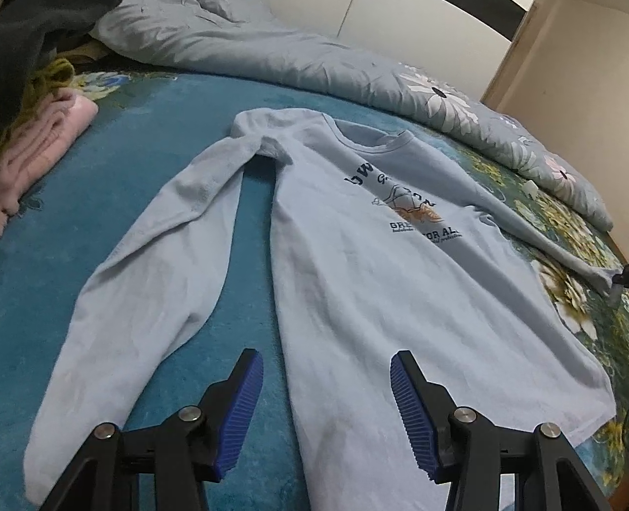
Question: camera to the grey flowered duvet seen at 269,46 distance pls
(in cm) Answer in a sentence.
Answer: It's 52.9 cm away.

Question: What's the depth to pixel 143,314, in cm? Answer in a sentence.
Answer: I'd estimate 14.4 cm.

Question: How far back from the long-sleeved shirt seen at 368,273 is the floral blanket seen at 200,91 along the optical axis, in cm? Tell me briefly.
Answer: Around 19.6 cm, I think.

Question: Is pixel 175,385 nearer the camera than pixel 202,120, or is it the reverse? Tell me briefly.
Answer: Closer: pixel 175,385

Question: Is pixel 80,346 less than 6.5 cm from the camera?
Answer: No

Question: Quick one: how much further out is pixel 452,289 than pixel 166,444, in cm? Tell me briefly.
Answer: 18.1 cm farther.

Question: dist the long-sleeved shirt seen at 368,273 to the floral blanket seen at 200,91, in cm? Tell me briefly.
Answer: Best guess: 41.2 cm.

